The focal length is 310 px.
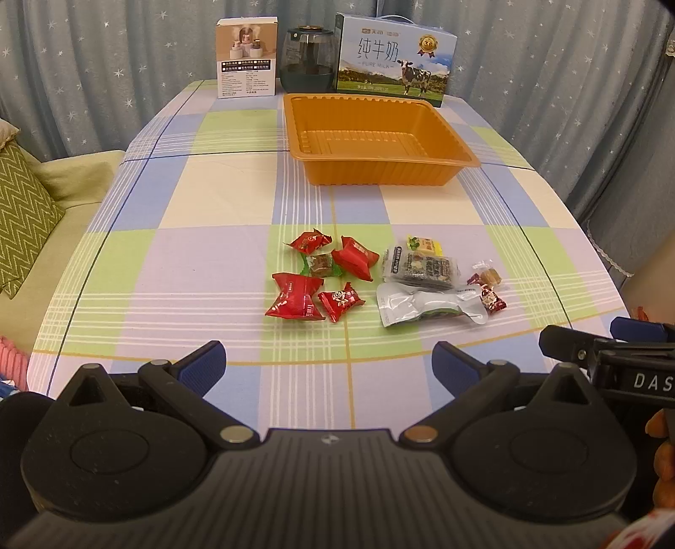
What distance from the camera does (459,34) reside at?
26.83 inches

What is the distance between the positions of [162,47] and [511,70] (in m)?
1.094

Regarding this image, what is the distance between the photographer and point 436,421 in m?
0.064

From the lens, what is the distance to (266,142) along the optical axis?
19.52 inches

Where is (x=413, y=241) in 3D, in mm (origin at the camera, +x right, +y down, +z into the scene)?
(100, -31, 363)

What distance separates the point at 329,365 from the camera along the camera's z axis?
10.53 inches

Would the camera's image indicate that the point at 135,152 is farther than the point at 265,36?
No

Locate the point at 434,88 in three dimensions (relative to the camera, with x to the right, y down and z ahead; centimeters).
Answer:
(25.9, -44.4, 65.6)

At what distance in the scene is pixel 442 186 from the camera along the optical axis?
462 millimetres

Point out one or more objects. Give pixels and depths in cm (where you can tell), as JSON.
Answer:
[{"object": "blue milk carton box", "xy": [395, 59], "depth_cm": 59.8}, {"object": "white product box", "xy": [247, 57], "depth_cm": 55.9}, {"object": "star-printed curtain", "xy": [106, 51], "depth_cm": 59.0}, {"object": "dark clear-wrapped snack pack", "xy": [422, 268]}, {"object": "orange plastic tray", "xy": [380, 171], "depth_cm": 41.1}, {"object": "green zigzag cushion", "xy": [21, 216]}]

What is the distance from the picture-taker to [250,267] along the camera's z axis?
1.075ft

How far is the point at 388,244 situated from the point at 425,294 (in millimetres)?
92

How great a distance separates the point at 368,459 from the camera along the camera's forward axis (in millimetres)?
53

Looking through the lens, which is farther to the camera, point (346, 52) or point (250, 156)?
point (346, 52)

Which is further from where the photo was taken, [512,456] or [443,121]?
[443,121]

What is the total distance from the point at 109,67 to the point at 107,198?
2.185 feet

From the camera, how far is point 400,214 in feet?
1.333

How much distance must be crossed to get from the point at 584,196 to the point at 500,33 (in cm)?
92.3
